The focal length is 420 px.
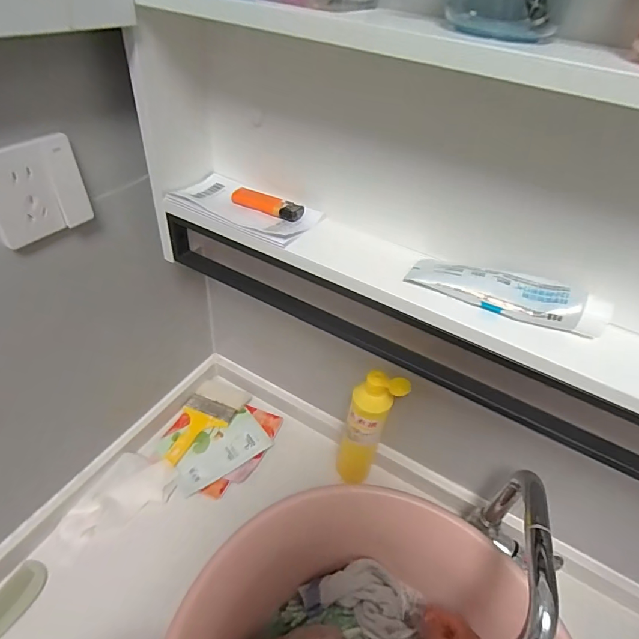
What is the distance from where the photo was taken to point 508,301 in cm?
36.6

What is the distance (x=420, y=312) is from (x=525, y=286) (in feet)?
0.304

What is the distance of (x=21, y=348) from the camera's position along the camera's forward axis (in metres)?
0.524

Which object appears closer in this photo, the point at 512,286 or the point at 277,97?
the point at 512,286

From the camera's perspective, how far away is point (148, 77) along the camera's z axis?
0.401 metres

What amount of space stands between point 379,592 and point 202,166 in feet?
1.947

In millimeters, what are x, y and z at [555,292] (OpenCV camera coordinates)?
(200, -23, 359)

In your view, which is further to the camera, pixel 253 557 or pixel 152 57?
pixel 253 557

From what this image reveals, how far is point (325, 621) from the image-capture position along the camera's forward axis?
1.876 feet

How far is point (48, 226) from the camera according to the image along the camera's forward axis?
41.2cm

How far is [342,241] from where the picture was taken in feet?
1.537

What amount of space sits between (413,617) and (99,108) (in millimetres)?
733

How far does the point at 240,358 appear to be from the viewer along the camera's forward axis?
0.821 metres

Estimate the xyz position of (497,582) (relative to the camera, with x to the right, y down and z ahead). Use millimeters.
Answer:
(215, 318, 511)

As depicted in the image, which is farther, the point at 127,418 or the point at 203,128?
the point at 127,418

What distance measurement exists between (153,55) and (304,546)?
59.9 cm

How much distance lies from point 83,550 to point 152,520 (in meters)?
0.091

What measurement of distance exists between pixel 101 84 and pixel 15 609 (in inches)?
24.10

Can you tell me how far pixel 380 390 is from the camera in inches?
20.95

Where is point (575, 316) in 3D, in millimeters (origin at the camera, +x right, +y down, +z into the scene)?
(210, -2, 348)

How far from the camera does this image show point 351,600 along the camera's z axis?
1.870 feet

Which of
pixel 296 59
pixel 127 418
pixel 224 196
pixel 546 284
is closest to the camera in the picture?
pixel 546 284

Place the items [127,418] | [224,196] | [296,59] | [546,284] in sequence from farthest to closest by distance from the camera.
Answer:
[127,418] > [224,196] > [296,59] > [546,284]
